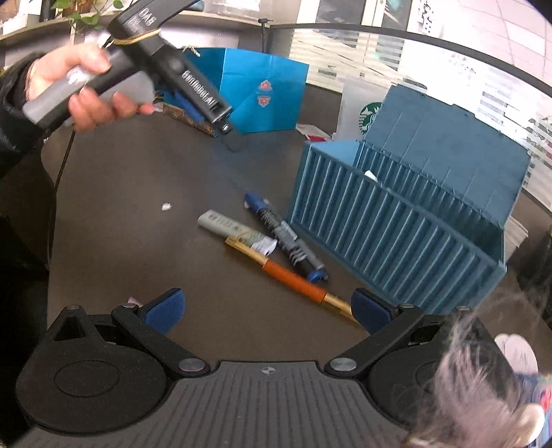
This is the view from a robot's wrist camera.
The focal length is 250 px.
Say the depth of the point at (72, 225). Answer in centimetres. Format: JSON -> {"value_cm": 21.9}
How big is the depth gap between the point at (277, 13) and the point at (250, 265), in centimetres? Format: JSON -> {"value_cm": 54.3}
Does the point at (136, 276) or the point at (459, 185) sit farther from the camera? Format: JSON -> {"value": "point at (459, 185)"}
depth from camera for the point at (265, 143)
Answer in centimetres. Format: JSON -> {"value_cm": 52.1}
How far does the point at (136, 276) sit from the point at (265, 143), in centimetres? Format: JSON -> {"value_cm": 40.9}
